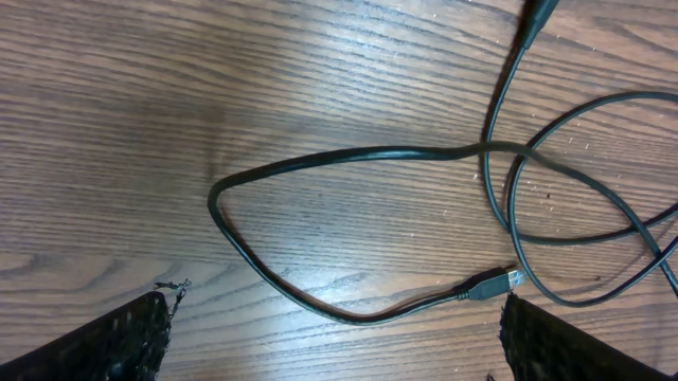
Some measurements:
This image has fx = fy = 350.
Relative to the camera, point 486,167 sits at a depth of 0.202 meters.
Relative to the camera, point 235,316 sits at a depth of 0.215 meters.
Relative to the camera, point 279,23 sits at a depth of 0.162 meters.
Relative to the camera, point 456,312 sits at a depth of 0.239 meters.
